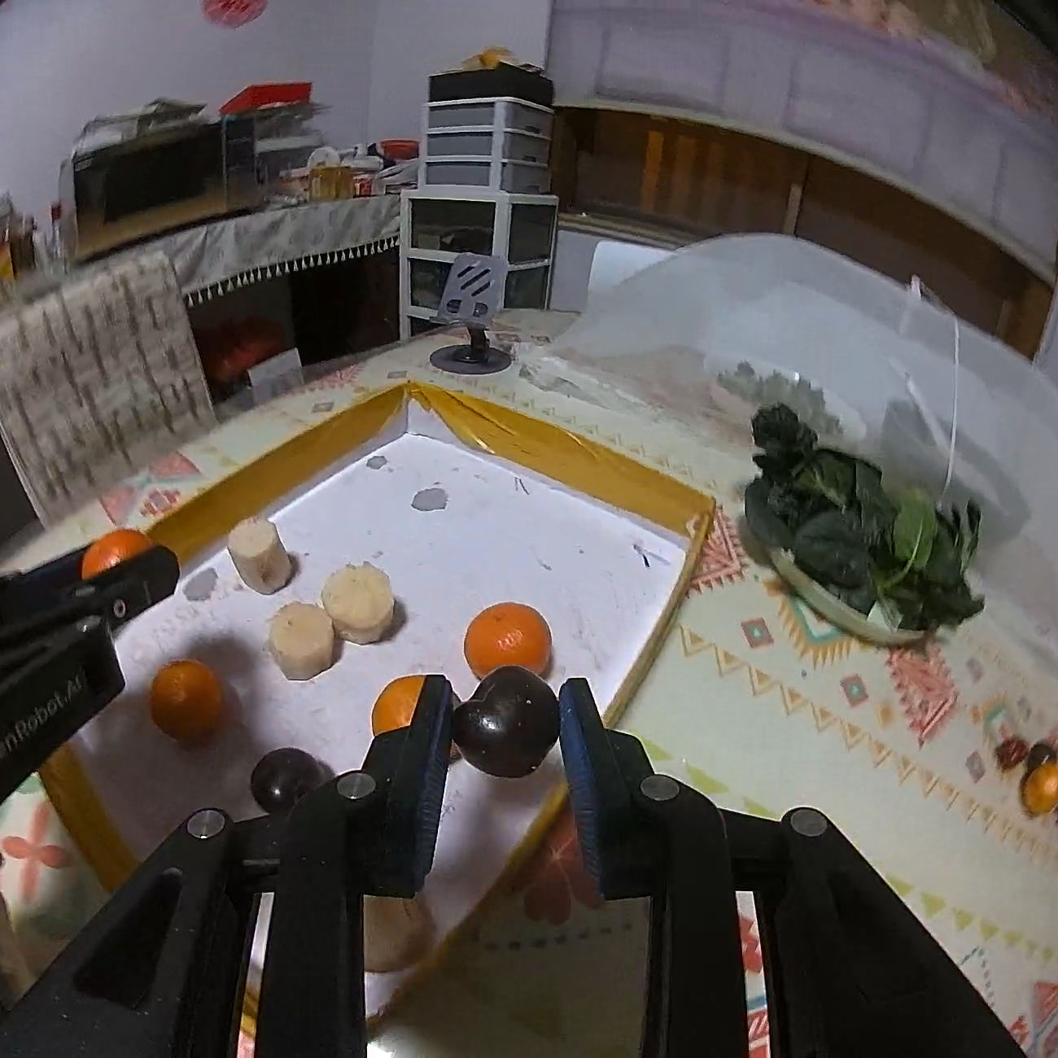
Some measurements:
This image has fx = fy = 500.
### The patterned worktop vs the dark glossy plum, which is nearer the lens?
dark glossy plum

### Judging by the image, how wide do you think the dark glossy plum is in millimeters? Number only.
28

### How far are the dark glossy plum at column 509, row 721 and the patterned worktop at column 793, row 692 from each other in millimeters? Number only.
188

